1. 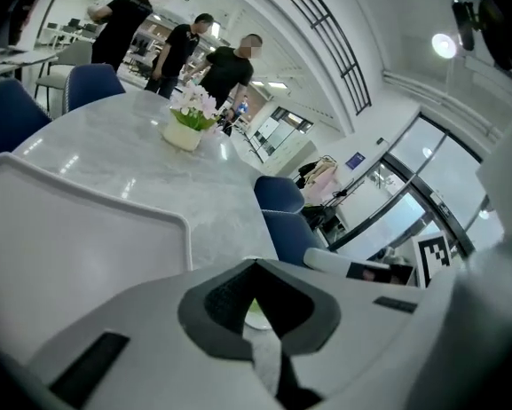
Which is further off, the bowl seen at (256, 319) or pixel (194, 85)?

pixel (194, 85)

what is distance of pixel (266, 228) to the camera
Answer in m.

0.436 m

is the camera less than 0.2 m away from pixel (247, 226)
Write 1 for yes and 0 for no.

0

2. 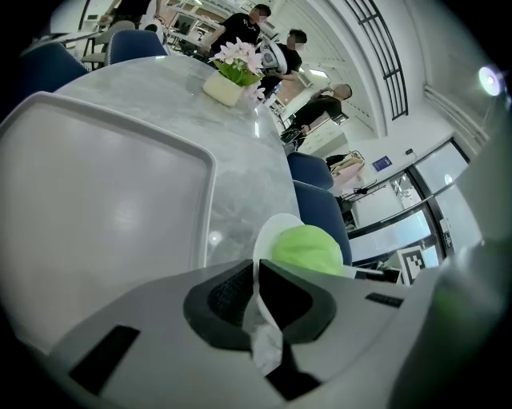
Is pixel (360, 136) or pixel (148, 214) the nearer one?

pixel (148, 214)

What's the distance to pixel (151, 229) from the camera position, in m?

0.098 m

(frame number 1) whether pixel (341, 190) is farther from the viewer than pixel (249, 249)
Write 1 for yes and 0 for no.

1

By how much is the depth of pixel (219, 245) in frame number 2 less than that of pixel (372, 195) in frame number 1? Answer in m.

2.469 m

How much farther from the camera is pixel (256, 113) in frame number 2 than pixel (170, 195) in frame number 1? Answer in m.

0.231 m

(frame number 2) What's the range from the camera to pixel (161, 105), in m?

0.163 m

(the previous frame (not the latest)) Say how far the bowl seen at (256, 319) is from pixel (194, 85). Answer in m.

0.609 m

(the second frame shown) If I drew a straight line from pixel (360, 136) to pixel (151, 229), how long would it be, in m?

4.661 m

